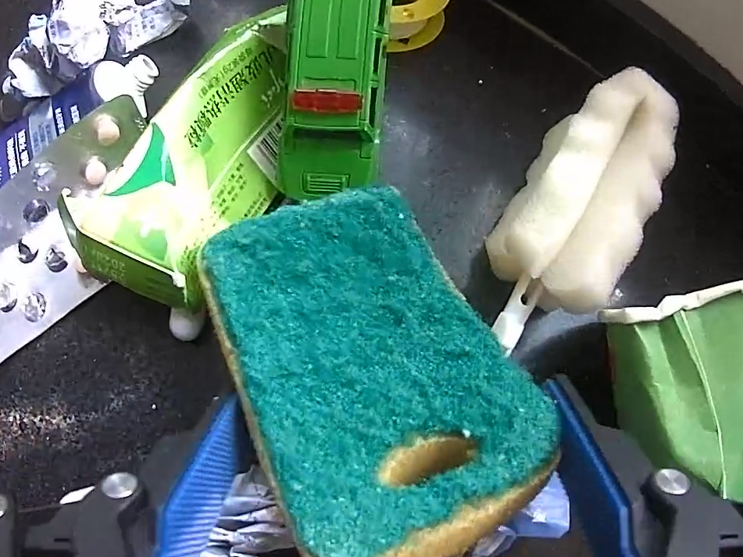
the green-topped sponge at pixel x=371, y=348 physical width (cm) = 6.0
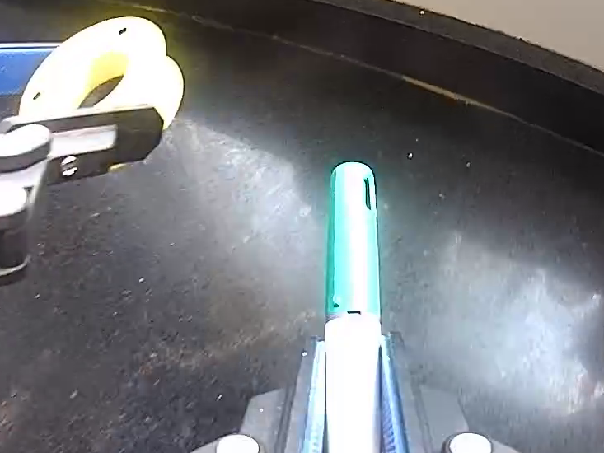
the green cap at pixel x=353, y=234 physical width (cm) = 1.4
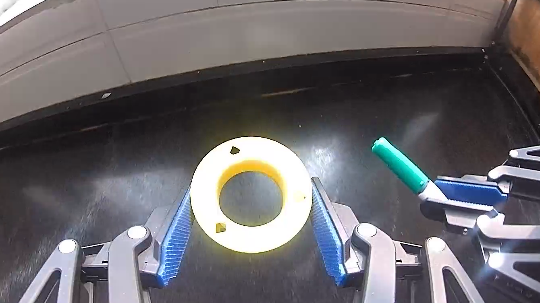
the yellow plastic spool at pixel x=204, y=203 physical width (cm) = 5.6
